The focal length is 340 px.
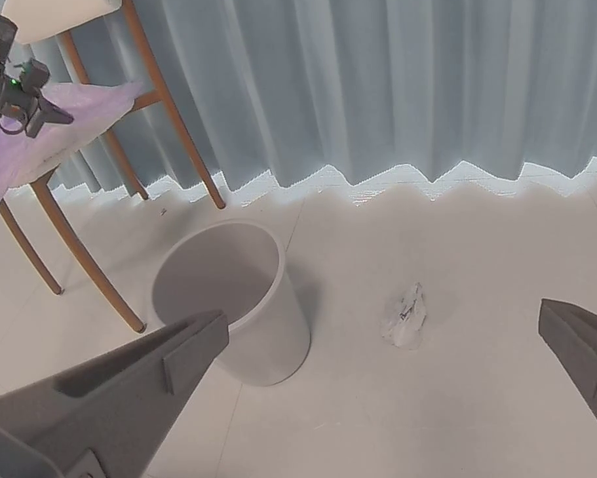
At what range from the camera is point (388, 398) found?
55.9 cm

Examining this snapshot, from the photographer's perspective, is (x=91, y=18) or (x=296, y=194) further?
(x=296, y=194)

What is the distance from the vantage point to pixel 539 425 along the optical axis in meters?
0.437

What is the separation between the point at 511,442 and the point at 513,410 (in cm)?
5.3

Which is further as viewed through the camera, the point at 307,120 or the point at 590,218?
the point at 307,120

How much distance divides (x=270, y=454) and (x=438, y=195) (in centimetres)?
68.1

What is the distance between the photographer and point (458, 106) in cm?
72.2

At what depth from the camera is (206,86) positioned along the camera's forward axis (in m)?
0.836

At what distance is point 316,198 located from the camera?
3.089 ft

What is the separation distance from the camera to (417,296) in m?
0.631

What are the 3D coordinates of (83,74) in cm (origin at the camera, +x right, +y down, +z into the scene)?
(-65.7, -42.9, 87.1)

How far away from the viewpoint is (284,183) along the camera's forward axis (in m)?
0.999

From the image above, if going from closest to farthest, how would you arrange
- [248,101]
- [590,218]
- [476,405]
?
[476,405] → [590,218] → [248,101]

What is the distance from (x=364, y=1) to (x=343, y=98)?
240 mm

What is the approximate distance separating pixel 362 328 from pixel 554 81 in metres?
0.711

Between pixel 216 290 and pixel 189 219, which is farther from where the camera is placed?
pixel 189 219

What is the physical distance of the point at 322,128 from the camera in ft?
2.870

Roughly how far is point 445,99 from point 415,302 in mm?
485

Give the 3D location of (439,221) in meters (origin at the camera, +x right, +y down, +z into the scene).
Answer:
(0.335, -0.034, 0.775)

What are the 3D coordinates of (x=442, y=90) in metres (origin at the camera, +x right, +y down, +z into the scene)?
(0.335, -0.345, 0.702)

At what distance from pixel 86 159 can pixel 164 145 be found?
410mm

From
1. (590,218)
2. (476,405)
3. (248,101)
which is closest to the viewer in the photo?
(476,405)

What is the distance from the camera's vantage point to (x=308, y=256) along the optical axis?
0.818 m
